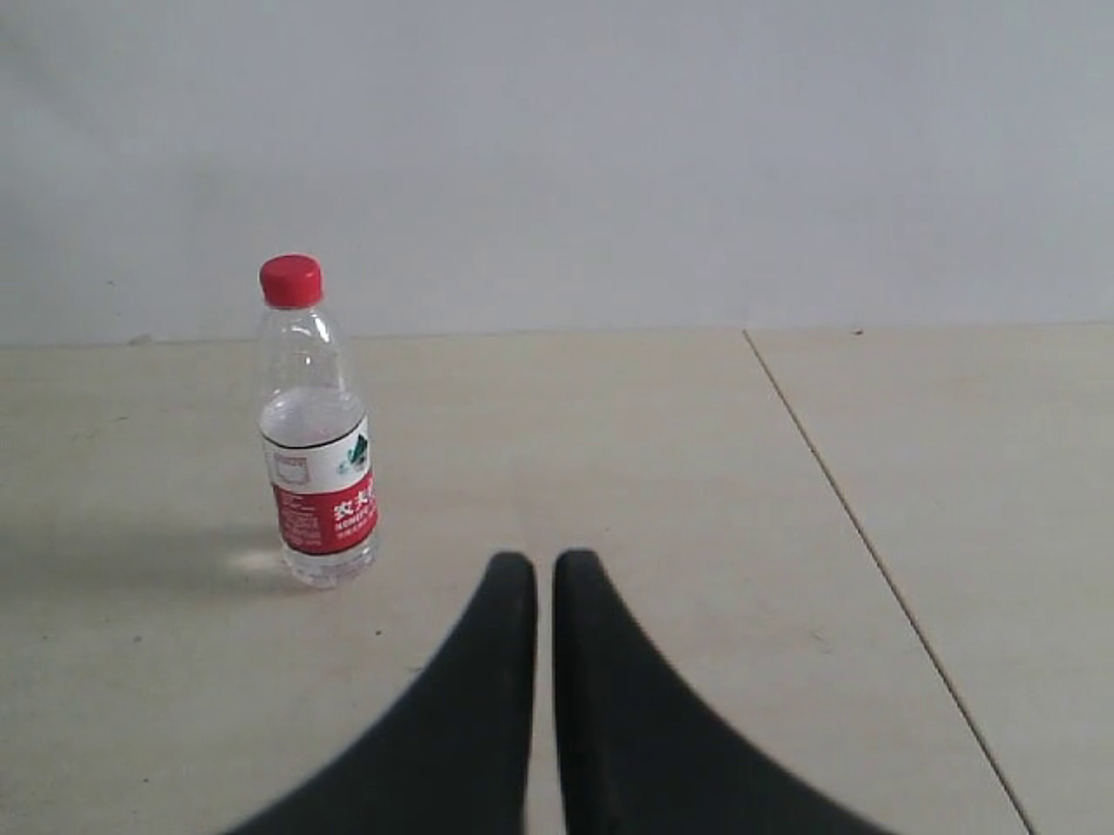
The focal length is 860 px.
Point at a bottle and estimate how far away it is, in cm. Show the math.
Position in the image: (317, 427)
Edges: (261, 429), (365, 409)
Apparent size = √((365 - 261)² + (429 - 409)²) = 106 px
True size ≈ 6.3 cm
Depth = focal length · true size / apparent size = 860 · 6.3 / 106 = 51.1 cm
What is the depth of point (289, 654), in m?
0.543
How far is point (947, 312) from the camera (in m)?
0.907
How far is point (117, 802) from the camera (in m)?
0.460
